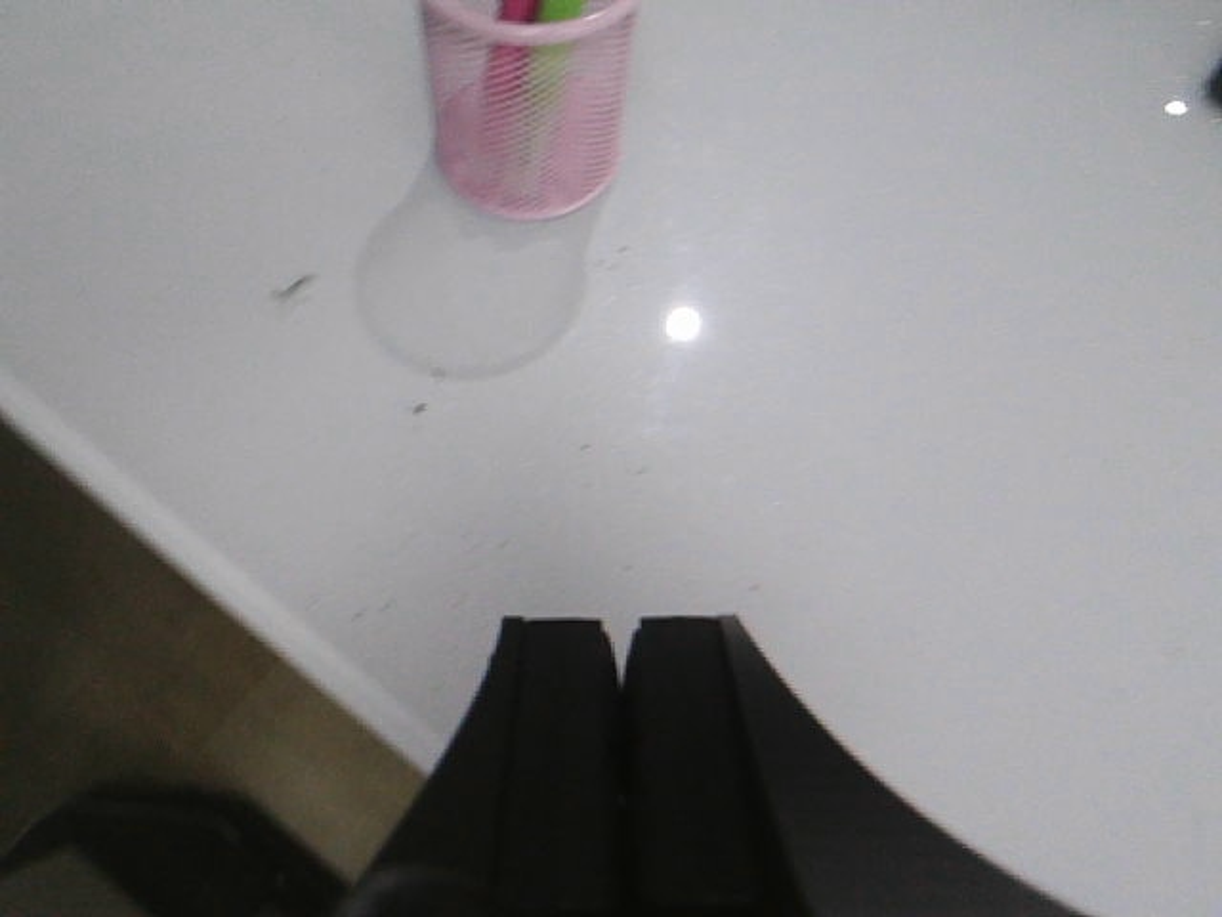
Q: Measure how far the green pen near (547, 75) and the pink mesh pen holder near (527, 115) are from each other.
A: approximately 2.3cm
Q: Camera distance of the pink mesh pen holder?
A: approximately 34.4cm
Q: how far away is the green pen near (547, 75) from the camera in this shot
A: approximately 32.3cm
